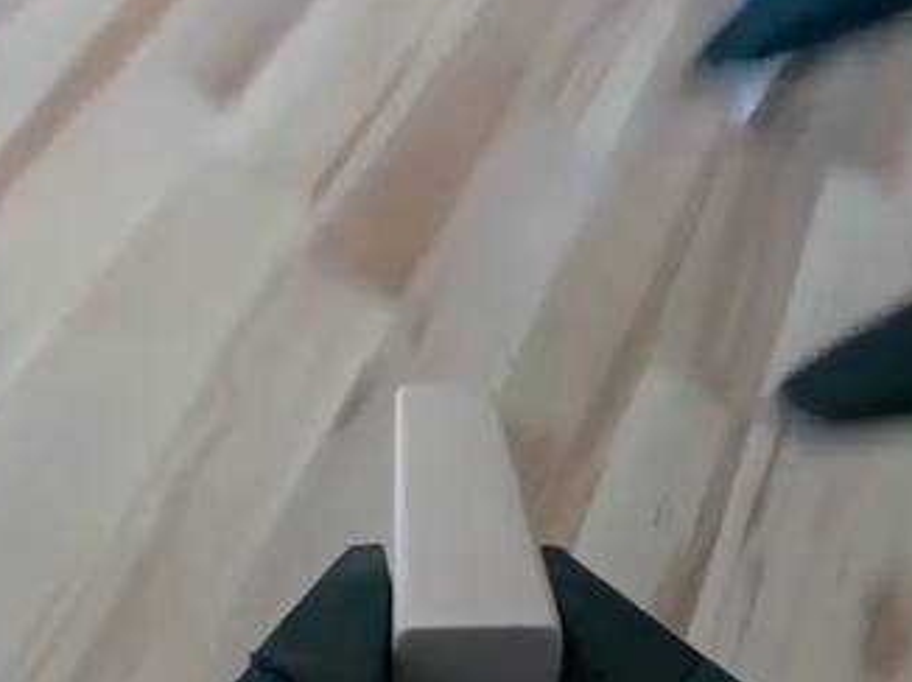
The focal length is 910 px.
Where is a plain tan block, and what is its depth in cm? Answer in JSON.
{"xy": [468, 613], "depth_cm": 8.1}
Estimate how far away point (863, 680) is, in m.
0.30
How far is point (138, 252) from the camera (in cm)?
30.8
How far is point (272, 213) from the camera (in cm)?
32.6
